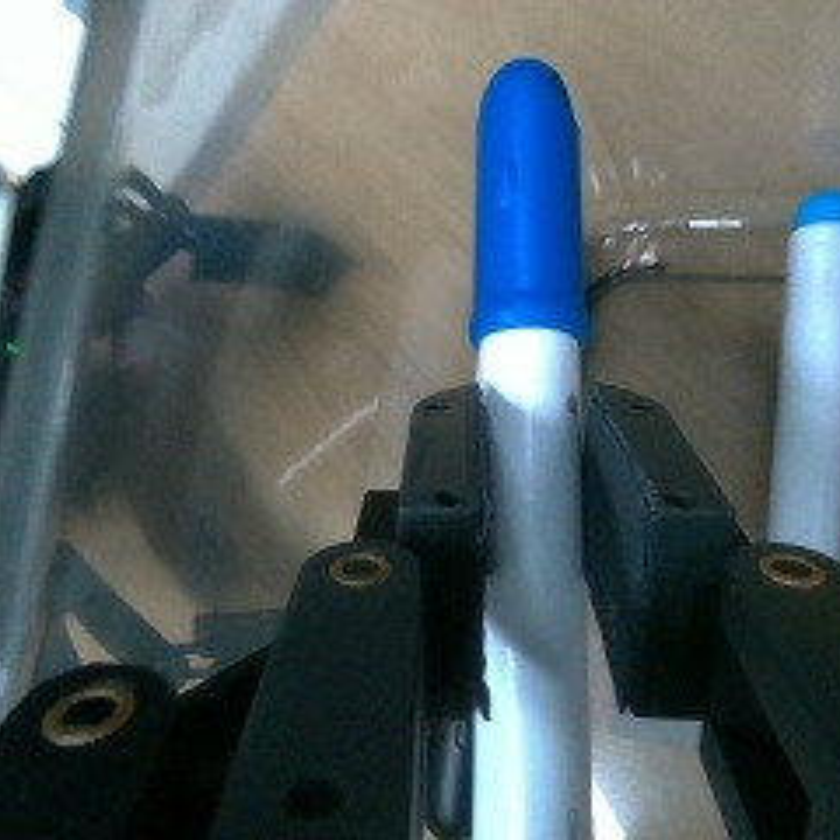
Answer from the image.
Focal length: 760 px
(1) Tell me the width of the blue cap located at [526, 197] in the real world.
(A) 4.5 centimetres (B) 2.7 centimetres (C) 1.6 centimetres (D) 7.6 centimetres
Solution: C
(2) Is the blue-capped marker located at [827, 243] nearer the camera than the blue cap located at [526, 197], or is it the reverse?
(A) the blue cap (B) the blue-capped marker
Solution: A
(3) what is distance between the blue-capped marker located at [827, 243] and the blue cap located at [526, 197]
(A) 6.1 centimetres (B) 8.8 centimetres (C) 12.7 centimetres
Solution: B
